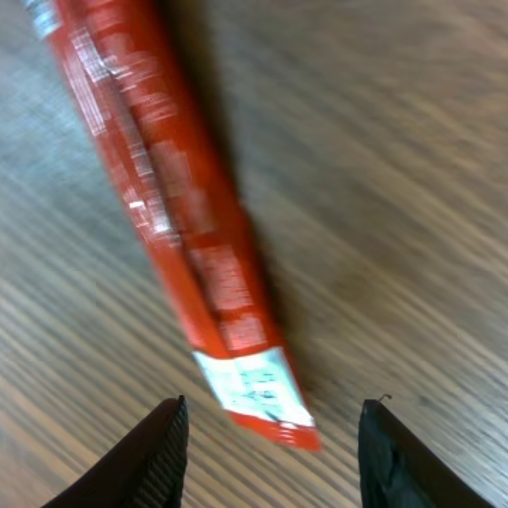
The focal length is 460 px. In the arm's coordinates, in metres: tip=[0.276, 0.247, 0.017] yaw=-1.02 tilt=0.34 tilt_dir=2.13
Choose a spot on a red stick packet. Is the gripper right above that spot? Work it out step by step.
Red stick packet: pixel (102, 34)
Spot straight below the gripper: (309, 342)
Offset right in the image ≈ -0.043 m
Offset up in the image ≈ 0.073 m
Image right, in the arm's axes = (cos(yaw), sin(yaw)) = (cos(-1.02), sin(-1.02)) = (0.523, -0.852)
Image up, in the arm's axes = (-sin(yaw), cos(yaw)) = (0.852, 0.523)
Move = offset right · image right + offset up · image up = -0.043 · (0.523, -0.852) + 0.073 · (0.852, 0.523) = (0.040, 0.075) m
Target = tip + move = (0.276, 0.247) + (0.040, 0.075) = (0.316, 0.322) m
Distance to move = √(0.040² + 0.075²) = 0.085 m
Lined up (within 0.02 m)? 0.085 ≥ 0.02, so no
